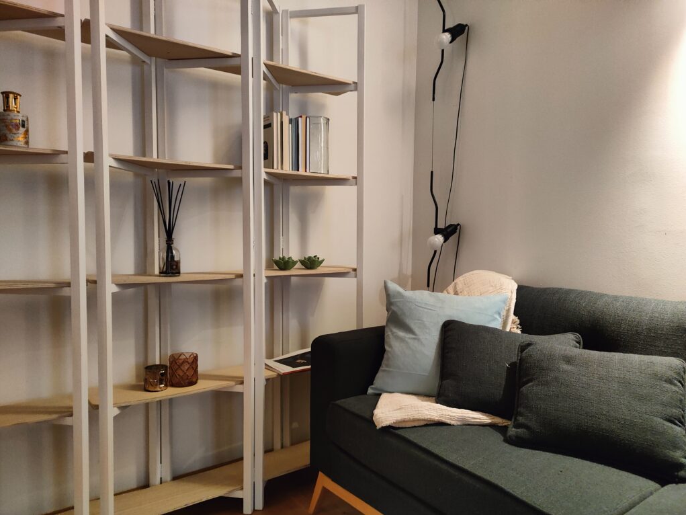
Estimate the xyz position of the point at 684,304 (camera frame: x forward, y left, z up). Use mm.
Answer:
(1557, -1068, -148)

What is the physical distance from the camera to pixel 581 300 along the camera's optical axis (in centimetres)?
179

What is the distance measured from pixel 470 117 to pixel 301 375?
157cm

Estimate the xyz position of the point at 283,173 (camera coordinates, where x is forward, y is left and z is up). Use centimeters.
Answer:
(207, 25, 35)

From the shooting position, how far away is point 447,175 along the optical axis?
2.70 metres

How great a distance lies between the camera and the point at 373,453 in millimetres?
1637

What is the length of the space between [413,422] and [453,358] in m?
0.27

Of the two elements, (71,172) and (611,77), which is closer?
(71,172)

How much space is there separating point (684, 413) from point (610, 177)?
0.97 metres

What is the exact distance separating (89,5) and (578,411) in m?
2.16

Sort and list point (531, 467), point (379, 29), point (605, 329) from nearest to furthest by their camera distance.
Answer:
point (531, 467)
point (605, 329)
point (379, 29)

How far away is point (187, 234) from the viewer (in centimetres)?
216

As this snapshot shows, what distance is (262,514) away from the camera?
6.48 ft

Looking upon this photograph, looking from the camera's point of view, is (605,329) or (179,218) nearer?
(605,329)

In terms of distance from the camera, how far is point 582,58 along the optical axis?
2040 mm

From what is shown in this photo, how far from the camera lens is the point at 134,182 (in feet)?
6.63

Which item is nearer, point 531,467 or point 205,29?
point 531,467

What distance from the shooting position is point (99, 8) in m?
1.57

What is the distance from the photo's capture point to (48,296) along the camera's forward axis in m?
1.84

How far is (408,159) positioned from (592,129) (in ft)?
3.60

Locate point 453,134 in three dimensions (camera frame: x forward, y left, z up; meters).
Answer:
(2.65, -0.59, 0.66)

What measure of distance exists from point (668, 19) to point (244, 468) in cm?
228

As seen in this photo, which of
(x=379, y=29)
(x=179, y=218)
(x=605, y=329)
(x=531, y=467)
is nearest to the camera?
(x=531, y=467)
